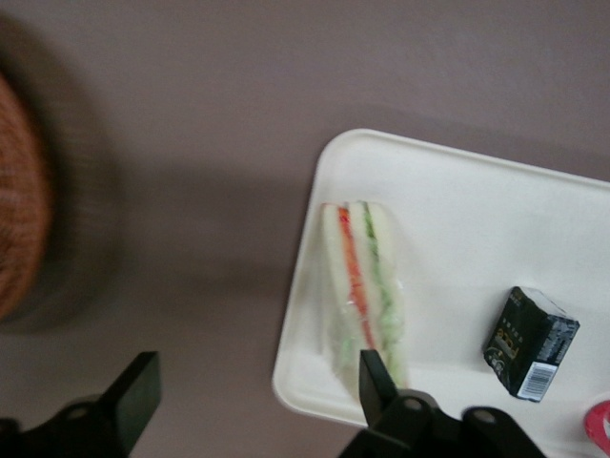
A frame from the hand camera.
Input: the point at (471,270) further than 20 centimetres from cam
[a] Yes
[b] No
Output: [a]
